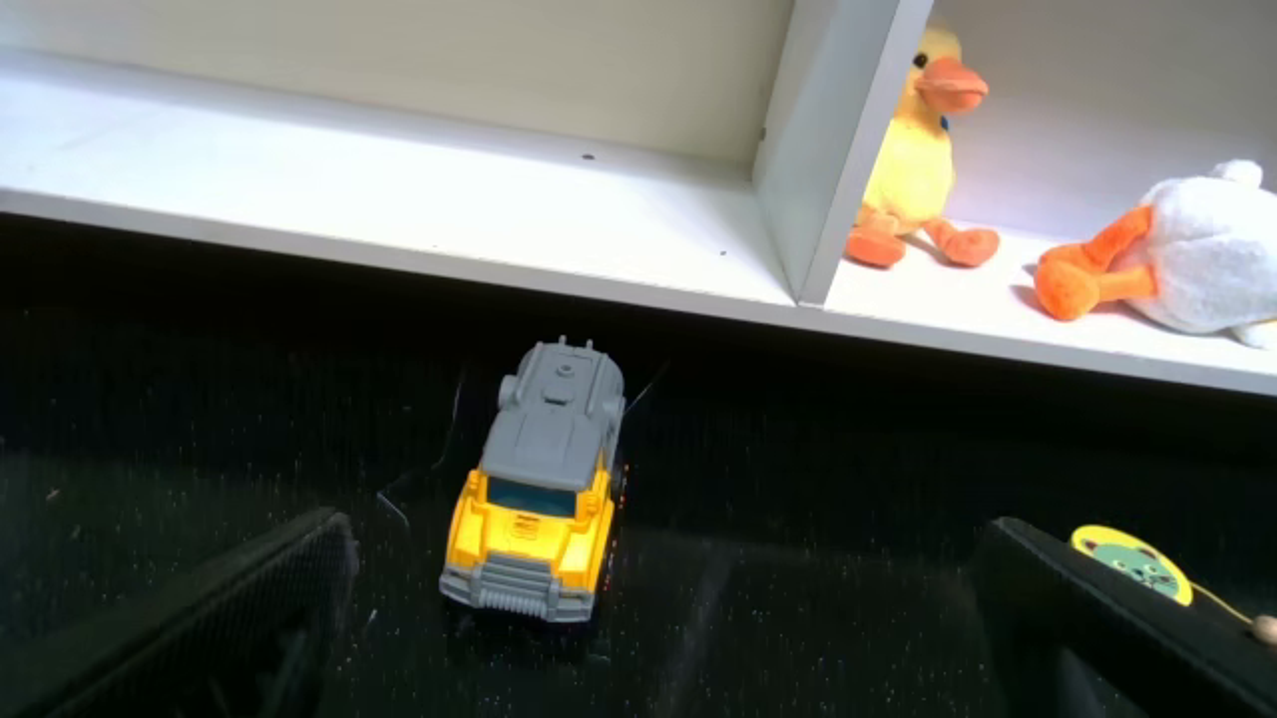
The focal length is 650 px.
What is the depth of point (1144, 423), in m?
0.43
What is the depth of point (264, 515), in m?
0.27
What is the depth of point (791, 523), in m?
0.31
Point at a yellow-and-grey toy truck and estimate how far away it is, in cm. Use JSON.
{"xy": [537, 501], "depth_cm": 24.2}
